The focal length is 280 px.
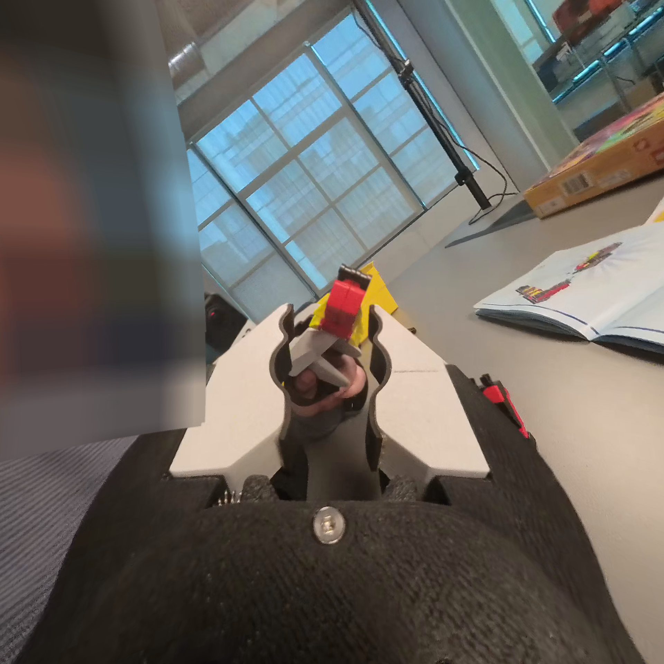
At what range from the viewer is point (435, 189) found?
3075 mm

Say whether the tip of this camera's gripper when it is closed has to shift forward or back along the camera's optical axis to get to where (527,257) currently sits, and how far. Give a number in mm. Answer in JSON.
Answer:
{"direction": "forward", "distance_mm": 176}

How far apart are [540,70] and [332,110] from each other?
79.09 inches

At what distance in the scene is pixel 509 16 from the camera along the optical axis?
2.92m

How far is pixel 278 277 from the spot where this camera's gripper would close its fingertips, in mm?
3007

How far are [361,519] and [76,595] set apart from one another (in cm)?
4.8

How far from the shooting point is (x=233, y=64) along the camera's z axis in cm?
260.7

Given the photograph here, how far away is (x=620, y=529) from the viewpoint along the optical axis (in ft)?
0.32

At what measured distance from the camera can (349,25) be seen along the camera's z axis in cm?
280.8

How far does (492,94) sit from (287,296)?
2758 millimetres

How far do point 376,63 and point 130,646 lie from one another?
4.03 m

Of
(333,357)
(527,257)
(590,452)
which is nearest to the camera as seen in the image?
(590,452)

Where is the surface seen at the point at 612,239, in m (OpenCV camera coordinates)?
(0.219, -0.072, 0.217)

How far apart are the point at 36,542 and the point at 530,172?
386.6 centimetres

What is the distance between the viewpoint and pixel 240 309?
3049 millimetres

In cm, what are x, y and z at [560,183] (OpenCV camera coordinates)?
(28.8, -18.8, 35.2)

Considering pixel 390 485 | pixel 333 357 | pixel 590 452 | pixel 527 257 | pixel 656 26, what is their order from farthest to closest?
pixel 656 26 → pixel 527 257 → pixel 333 357 → pixel 590 452 → pixel 390 485

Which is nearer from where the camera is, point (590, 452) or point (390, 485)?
point (390, 485)

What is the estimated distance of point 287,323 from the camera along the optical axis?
121mm

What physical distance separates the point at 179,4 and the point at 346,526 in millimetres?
3048

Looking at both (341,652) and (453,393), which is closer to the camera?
(341,652)

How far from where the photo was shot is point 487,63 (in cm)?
247.5

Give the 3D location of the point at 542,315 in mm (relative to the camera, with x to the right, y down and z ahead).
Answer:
(148, -12, 196)

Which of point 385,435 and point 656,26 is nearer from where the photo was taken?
point 385,435

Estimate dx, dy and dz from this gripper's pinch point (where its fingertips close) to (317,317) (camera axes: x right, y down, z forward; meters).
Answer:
(-0.008, 0.005, 0.011)

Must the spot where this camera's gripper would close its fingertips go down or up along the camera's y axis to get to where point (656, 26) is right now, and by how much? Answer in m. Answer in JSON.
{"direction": "up", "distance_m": 3.116}

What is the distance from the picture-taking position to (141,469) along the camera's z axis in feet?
0.21
